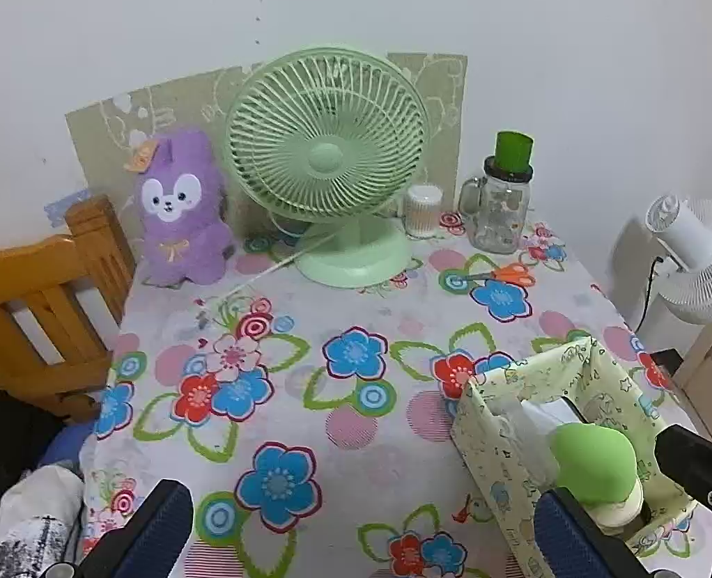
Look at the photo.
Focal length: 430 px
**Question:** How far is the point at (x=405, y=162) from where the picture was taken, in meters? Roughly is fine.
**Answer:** Somewhere near 0.45 metres.

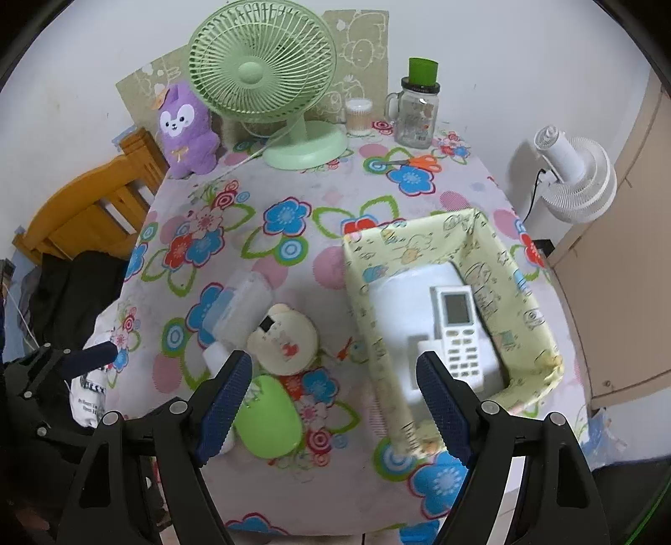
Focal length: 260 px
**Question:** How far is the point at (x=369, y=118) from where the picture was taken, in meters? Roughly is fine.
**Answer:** Somewhere near 0.44 metres.

